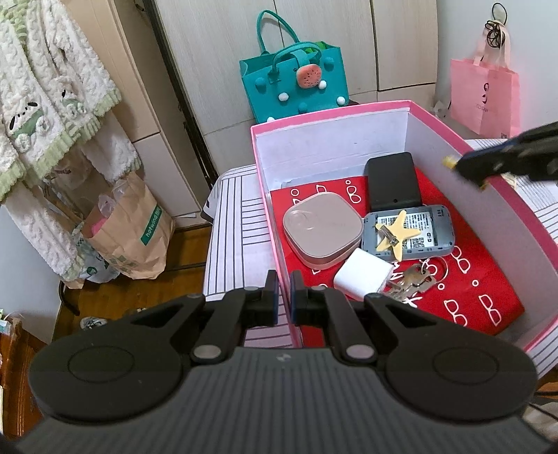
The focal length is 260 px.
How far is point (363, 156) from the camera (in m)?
0.324
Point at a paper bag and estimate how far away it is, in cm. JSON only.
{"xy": [132, 240], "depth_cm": 80.6}
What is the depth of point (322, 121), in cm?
28.4
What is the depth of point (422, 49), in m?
0.816
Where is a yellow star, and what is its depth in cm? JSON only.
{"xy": [398, 231], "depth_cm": 23.4}
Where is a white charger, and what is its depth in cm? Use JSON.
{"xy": [365, 273], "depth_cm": 21.9}
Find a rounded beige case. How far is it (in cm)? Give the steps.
Location: (322, 227)
Endpoints: (292, 248), (355, 210)
Size in the image = sqrt((355 - 292)**2 + (248 - 210)**2) = 74 px
Real size ~ 7.6 cm
Distance from the camera = focal length * real size / size in the image = 260 * 7.6 / 74 = 26.7 cm
